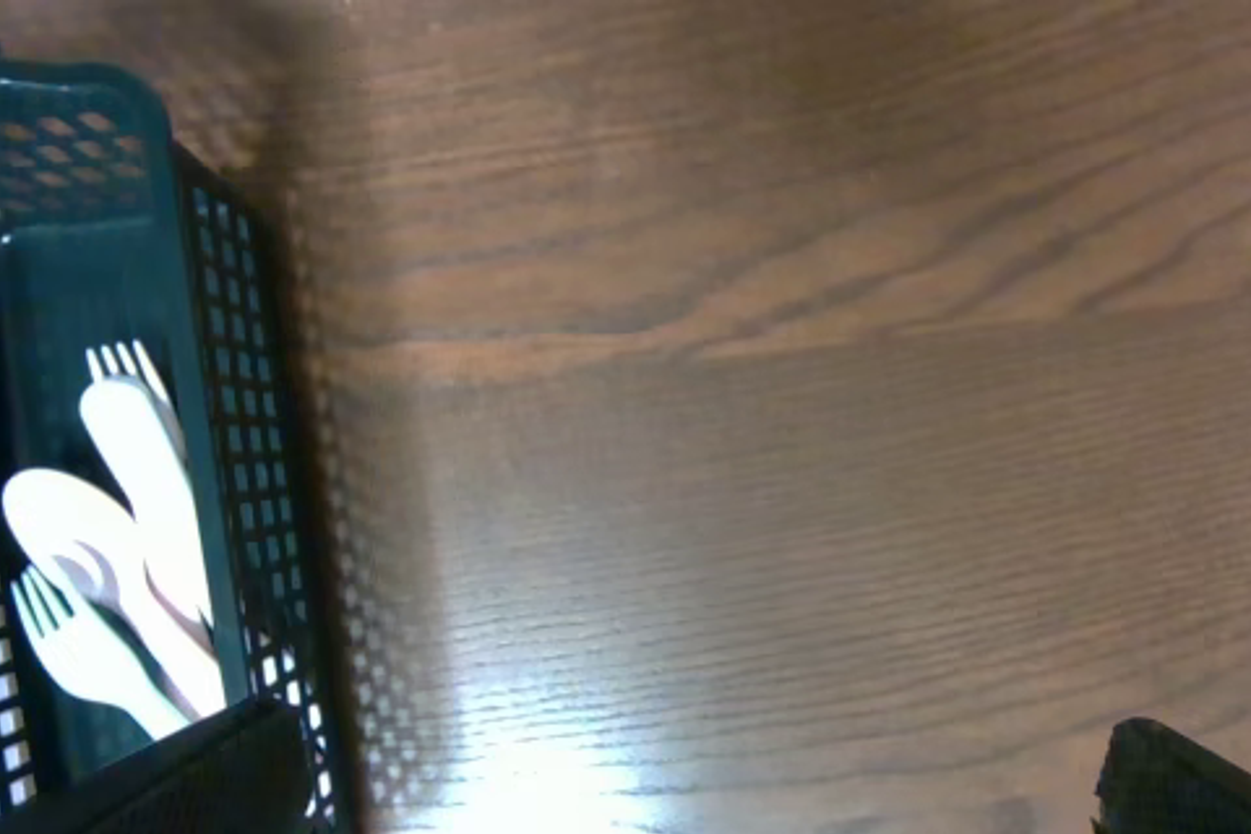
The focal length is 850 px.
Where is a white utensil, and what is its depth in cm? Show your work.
Pixel: (87, 655)
Endpoints: (64, 687), (118, 638)
Apparent span = √((118 - 64)² + (687 - 638)²) = 73 px
Physical span ≈ 2.5 cm
Distance = focal length × physical span / apparent span = 850 × 2.5 / 73 = 29.1 cm
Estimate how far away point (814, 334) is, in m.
0.315
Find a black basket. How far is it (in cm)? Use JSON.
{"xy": [63, 243], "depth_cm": 30.5}
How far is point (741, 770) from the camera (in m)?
0.320
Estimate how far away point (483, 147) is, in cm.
31.2
